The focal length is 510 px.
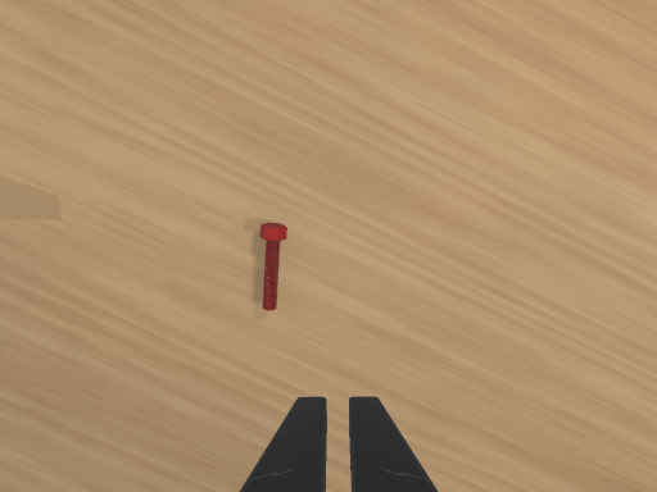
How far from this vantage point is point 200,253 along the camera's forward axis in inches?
8.35

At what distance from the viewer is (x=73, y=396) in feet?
0.769

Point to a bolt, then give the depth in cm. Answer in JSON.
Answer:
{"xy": [272, 262], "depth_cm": 20.3}

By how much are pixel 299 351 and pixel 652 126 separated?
163 millimetres

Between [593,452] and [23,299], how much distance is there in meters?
0.259

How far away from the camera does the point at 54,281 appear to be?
8.66 inches

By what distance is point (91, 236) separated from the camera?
0.700 ft

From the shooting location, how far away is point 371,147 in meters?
0.196

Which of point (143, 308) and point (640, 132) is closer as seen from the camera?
point (640, 132)

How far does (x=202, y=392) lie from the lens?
0.229m

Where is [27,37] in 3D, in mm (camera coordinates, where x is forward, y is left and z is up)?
(194, 115, 80)

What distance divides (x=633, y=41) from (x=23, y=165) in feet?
0.779

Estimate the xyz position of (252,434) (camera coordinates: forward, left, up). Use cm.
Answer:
(23.3, 3.5, -8.7)

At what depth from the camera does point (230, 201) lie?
20.6 centimetres

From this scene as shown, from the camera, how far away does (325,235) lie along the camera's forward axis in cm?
20.6

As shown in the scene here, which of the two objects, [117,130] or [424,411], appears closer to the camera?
[117,130]

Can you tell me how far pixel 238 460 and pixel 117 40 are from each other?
18.8 centimetres
